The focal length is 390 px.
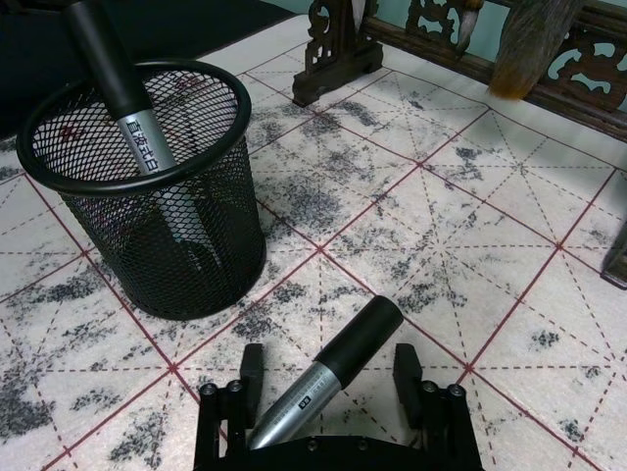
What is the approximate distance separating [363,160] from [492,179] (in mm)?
89

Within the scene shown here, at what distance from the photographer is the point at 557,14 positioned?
0.600ft

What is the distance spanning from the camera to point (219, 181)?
0.15 metres

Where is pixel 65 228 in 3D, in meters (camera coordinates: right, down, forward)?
(-0.156, -0.005, 0.243)

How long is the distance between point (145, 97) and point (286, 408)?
147 millimetres

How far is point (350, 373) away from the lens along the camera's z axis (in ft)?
0.57

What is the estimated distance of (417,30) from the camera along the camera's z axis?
0.27 metres

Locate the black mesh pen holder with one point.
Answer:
[158, 236]

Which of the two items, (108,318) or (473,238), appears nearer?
(108,318)

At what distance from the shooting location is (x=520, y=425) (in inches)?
6.56

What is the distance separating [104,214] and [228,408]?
0.270 feet

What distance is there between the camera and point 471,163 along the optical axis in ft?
0.90

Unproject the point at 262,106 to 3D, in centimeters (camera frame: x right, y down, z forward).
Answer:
(-4.1, -10.9, 32.5)

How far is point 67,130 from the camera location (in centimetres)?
17.2

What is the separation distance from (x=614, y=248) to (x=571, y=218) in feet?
0.09

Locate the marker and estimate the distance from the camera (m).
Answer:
(338, 362), 0.171 m

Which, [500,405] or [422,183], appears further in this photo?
[422,183]

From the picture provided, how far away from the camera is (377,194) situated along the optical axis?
255 millimetres

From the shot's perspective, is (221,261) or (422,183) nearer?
(221,261)
